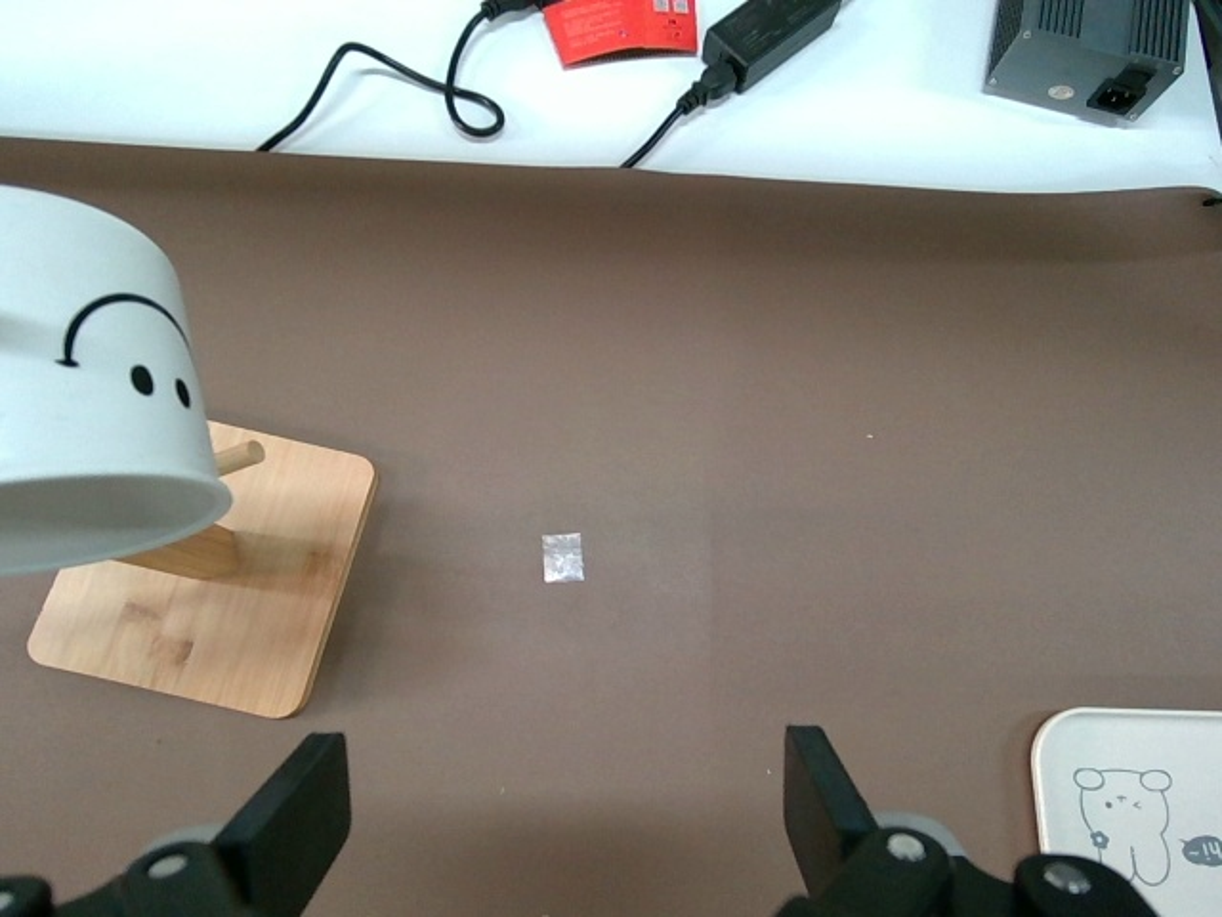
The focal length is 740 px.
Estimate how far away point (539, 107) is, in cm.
55.9
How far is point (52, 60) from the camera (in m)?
0.550
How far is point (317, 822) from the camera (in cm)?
13.5
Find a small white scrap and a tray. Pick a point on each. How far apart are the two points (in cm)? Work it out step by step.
Small white scrap: at (564, 558), depth ≈ 46.0 cm
Tray: at (1137, 812), depth ≈ 43.4 cm
Difference across the image ≈ 37.1 cm
Depth difference = 46.0 - 43.4 = 2.6 cm
Total distance = √(difference across the image² + depth difference²) = √(37.1² + 2.6²) = 37.2 cm
